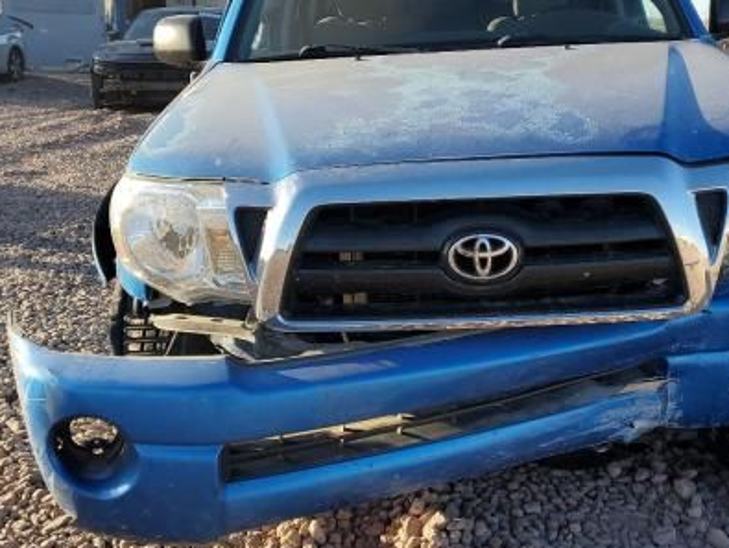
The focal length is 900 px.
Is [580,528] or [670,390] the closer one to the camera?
[670,390]

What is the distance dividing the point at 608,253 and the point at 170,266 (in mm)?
1064

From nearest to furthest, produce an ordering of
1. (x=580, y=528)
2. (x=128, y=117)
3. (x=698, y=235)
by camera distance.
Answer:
(x=698, y=235)
(x=580, y=528)
(x=128, y=117)

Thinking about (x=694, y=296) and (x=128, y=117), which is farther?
(x=128, y=117)

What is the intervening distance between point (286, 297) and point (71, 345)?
8.01 feet

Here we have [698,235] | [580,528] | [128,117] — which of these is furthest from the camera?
[128,117]

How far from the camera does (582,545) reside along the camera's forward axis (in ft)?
8.08

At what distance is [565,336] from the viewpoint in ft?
6.90

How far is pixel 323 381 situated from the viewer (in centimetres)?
203

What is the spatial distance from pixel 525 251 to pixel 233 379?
727 mm

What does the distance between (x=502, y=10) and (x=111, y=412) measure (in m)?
2.21

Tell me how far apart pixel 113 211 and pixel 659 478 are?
1.78 m

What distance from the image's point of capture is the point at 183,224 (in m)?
2.23

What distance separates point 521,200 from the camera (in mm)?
2055

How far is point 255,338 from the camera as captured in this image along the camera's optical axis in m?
2.17

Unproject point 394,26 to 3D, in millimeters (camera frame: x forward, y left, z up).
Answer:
(3420, -114, 944)

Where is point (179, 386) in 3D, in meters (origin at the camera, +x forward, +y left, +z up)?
(2.05, 0.41, -0.25)

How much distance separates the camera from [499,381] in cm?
208

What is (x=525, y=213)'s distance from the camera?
208 cm

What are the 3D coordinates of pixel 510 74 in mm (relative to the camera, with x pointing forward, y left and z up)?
(2670, -439, 599)

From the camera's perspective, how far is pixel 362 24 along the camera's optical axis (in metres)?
3.47

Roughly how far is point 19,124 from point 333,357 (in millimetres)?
11338

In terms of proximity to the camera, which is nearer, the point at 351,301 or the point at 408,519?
the point at 351,301
